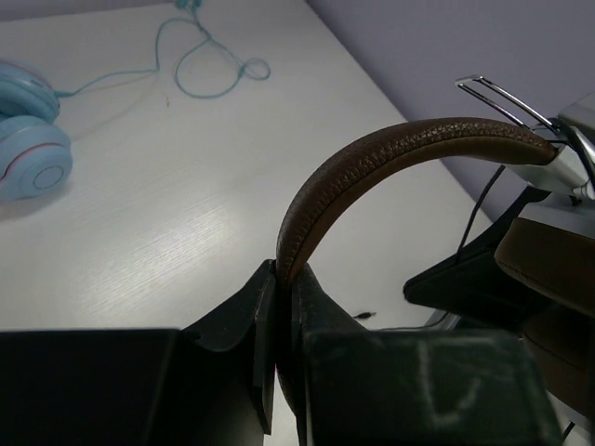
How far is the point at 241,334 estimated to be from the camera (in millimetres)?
74

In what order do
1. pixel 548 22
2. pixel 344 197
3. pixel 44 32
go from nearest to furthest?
pixel 344 197 → pixel 44 32 → pixel 548 22

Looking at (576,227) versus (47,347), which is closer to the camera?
(47,347)

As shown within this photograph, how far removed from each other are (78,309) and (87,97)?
0.289 metres

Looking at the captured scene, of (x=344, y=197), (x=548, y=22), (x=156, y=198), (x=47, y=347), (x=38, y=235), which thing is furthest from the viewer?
(x=548, y=22)

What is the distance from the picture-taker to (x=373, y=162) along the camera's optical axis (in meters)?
0.112

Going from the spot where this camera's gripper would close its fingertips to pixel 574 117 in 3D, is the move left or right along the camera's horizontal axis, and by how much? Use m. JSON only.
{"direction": "right", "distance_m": 0.099}

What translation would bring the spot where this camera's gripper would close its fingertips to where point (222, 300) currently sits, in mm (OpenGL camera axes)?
(-90, -74, -302)

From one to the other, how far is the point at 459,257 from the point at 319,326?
8.20 inches

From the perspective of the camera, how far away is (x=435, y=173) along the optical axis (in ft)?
2.454

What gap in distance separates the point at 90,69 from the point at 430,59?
598mm

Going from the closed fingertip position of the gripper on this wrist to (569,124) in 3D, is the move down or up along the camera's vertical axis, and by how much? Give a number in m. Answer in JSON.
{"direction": "up", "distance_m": 0.052}

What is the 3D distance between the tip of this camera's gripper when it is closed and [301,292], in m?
0.045

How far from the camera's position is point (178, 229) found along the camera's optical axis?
46.5 centimetres

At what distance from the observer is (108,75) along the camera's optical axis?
20.25 inches

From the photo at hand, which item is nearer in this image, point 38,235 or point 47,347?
point 47,347

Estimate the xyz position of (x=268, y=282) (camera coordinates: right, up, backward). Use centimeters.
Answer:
(-1.0, -1.7, -11.5)

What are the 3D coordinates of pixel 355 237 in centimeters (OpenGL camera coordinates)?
(8.9, -1.5, -58.4)

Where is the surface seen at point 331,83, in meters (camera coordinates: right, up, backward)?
(0.063, 0.291, -0.727)

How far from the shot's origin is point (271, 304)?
0.103 m

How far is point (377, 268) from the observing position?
57.7 cm

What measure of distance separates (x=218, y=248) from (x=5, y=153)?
242 millimetres

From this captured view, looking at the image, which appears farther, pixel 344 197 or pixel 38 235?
pixel 38 235

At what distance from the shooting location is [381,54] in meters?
0.771

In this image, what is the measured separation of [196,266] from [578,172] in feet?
1.330

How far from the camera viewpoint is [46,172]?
0.375m

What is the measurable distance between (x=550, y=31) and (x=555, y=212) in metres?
0.597
